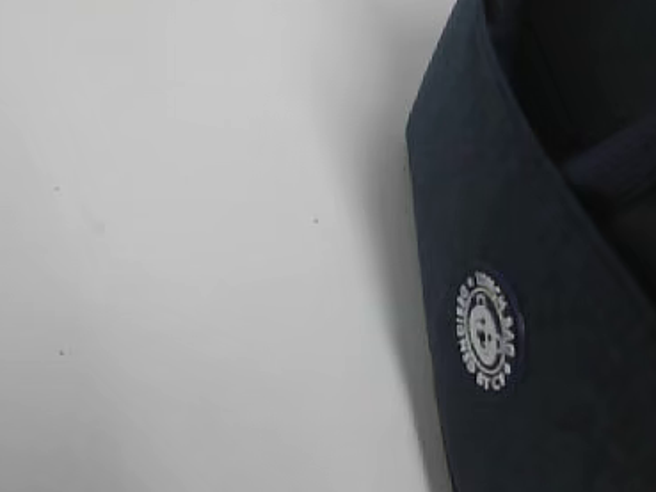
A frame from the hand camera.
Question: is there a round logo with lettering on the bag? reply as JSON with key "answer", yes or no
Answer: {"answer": "yes"}

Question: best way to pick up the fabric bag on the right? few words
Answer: Pinch the fabric at its open edge

Question: Please report the distance between the lens and point column 287, row 111. In m, please. Tell me briefly.
Answer: 0.379 meters or so.

Question: am i right that point column 600, row 267 is further from camera than point column 456, row 368
True or false?
Answer: false

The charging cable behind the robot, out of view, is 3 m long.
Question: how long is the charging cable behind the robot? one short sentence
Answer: The charging cable is 3 m long.

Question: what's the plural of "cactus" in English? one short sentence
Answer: The plural of "cactus" is "cacti" or "cactuses".

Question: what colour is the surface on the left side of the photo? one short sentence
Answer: The surface is white.

